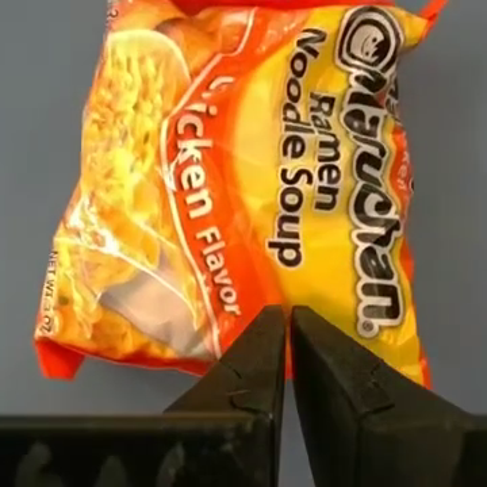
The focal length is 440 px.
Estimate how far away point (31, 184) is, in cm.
16.1
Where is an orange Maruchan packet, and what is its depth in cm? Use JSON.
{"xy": [238, 207], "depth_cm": 11.1}
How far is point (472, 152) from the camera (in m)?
0.15
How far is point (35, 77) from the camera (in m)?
0.17
